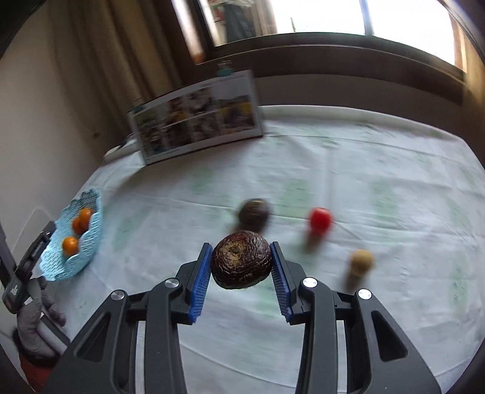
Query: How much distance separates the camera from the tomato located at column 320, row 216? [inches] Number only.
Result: 7.0
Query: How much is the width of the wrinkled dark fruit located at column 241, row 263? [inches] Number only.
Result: 1.4
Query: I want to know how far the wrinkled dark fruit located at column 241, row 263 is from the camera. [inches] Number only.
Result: 3.8
